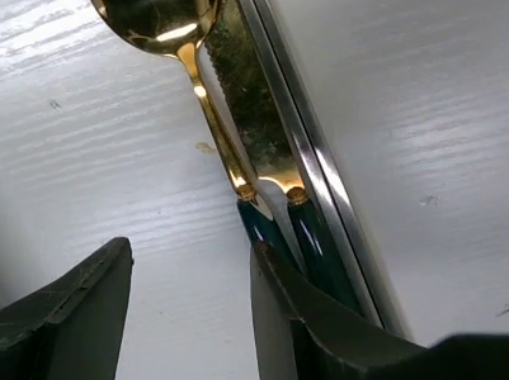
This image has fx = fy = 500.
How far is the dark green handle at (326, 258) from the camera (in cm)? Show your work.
Physical span ≈ 1.3 cm
Opposite edges: (306, 267), (338, 254)
Apparent span = √((338 − 306)² + (267 − 254)²) = 35 px
Depth = focal length × physical span / apparent span = 500 × 1.3 / 35 = 18.6 cm
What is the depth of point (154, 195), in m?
0.192
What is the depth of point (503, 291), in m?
0.194
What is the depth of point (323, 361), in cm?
6.2
